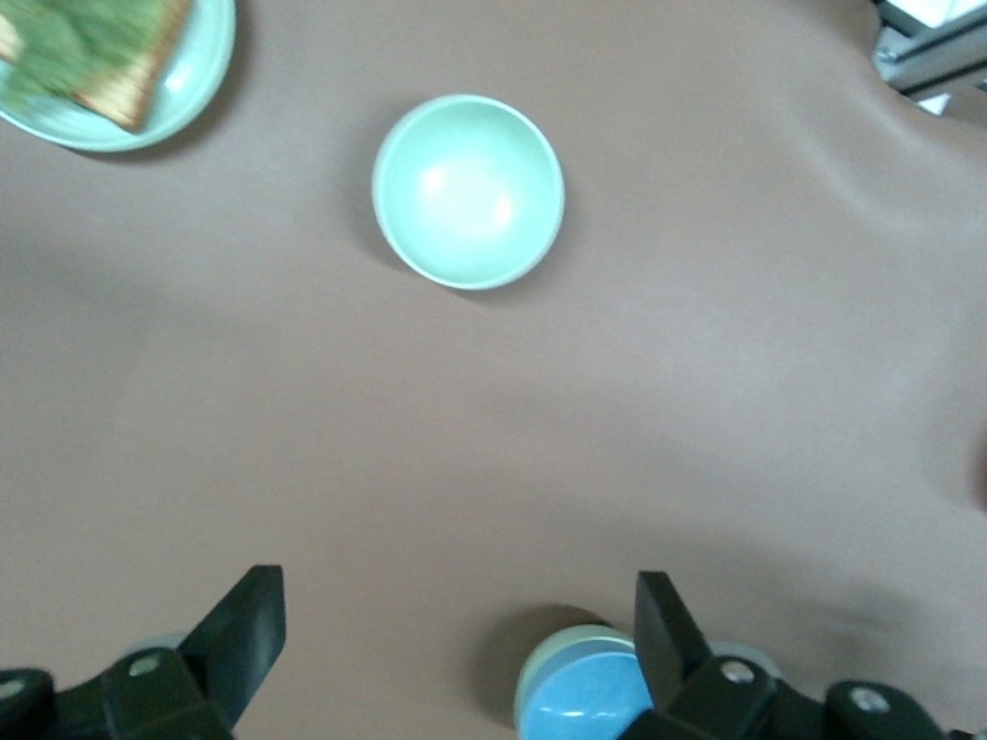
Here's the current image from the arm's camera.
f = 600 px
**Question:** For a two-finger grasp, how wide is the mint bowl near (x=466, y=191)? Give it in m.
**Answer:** 0.141 m

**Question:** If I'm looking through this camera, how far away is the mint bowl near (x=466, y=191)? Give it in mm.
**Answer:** 475 mm

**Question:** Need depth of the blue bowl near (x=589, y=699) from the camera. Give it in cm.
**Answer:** 55.8 cm

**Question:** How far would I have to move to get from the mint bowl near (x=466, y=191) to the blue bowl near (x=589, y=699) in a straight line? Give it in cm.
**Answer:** 47.1 cm

